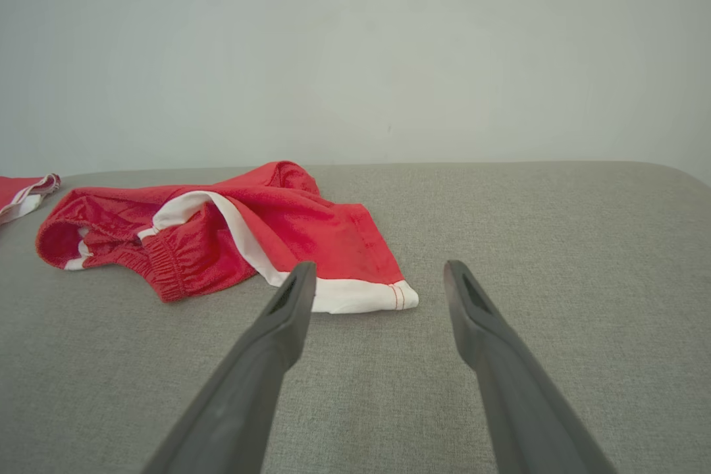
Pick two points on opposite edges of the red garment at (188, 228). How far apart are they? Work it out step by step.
Real size ≈ 30.9 cm
Endpoints: (47, 219), (384, 242)
Apparent size = sqrt((384 - 47)^2 + (242 - 219)^2) = 338 px
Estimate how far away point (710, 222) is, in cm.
32.1
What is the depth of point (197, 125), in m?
0.610
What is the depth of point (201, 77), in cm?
55.3
